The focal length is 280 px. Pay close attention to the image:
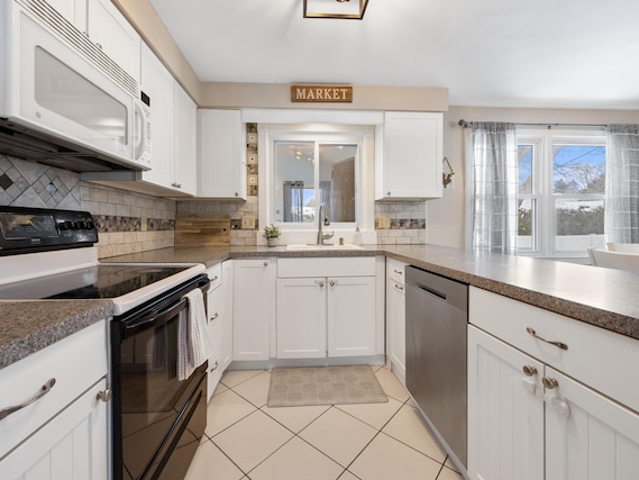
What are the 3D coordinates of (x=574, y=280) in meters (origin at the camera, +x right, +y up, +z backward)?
(0.85, -0.13, -0.94)

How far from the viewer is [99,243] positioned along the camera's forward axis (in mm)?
1583

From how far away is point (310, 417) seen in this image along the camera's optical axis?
1652 mm

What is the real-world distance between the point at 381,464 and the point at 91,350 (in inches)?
51.9

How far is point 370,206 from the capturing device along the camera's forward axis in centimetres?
286

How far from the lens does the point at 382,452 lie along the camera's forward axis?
1.40 metres

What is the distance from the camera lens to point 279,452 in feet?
4.58

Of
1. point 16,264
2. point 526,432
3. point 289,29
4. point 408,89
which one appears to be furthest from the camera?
point 408,89

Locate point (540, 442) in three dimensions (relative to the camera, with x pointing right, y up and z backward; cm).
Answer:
(64, -58, -82)

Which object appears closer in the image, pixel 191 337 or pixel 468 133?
pixel 191 337

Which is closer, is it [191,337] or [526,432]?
[526,432]

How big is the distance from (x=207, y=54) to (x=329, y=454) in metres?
2.66

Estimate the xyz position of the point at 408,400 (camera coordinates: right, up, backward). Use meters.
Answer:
(0.57, -1.03, -1.81)

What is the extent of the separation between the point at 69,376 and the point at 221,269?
130cm

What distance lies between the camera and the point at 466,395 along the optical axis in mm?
1150

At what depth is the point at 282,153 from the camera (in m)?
2.88

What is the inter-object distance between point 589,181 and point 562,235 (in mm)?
686

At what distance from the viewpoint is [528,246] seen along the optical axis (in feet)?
10.4

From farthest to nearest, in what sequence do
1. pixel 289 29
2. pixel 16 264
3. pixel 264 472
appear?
1. pixel 289 29
2. pixel 264 472
3. pixel 16 264

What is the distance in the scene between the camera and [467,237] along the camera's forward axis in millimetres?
2951

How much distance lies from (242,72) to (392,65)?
1212 millimetres

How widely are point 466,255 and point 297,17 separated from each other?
178 cm

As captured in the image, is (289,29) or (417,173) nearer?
(289,29)
